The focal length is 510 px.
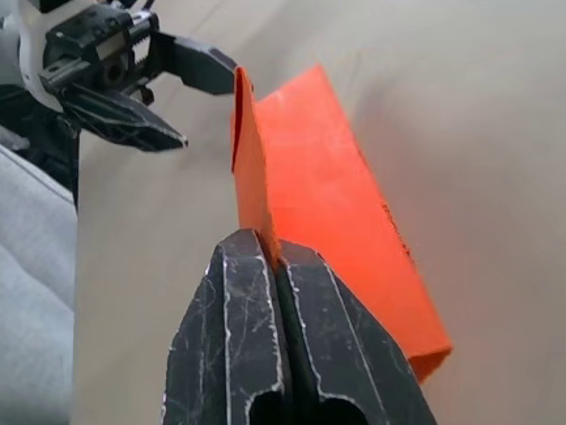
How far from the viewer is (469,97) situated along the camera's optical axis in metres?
0.202

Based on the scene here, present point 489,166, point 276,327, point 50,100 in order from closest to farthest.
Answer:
1. point 276,327
2. point 489,166
3. point 50,100

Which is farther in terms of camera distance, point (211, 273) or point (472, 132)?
point (472, 132)

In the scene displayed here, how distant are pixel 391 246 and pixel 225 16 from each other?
330 mm

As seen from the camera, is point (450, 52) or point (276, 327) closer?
point (276, 327)

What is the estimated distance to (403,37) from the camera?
24.7cm

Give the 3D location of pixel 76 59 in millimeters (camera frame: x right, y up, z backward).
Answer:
(-103, 77, -244)

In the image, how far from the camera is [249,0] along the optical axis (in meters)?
0.398

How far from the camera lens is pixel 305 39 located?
311 millimetres

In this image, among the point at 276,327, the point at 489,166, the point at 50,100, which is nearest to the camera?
the point at 276,327

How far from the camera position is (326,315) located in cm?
7.0

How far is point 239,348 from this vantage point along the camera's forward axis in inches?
2.46

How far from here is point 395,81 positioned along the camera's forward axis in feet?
0.769

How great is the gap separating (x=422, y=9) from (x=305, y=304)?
0.712 ft

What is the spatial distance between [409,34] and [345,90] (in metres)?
0.039

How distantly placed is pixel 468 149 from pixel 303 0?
0.643ft

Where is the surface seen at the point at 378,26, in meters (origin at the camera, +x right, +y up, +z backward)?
(0.049, 0.096, -0.266)

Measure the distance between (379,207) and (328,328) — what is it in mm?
90

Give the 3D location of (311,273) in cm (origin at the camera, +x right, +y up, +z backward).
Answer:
(0.4, -0.9, -7.8)

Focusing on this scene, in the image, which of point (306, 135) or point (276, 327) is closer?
point (276, 327)

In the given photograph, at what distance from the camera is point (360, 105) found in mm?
244

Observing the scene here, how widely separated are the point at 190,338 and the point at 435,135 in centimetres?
16.1

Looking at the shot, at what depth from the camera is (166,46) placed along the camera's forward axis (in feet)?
0.884
